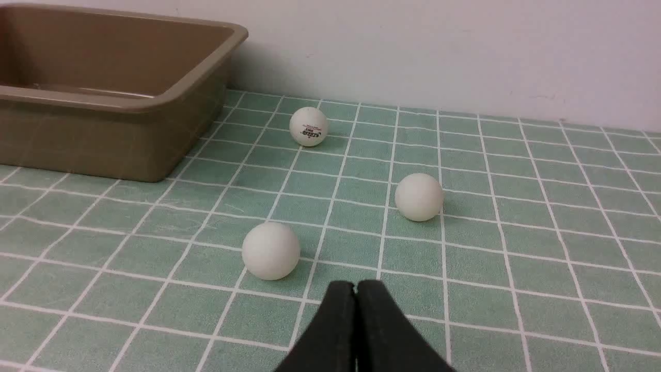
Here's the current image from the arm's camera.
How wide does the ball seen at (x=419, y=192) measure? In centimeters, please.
4
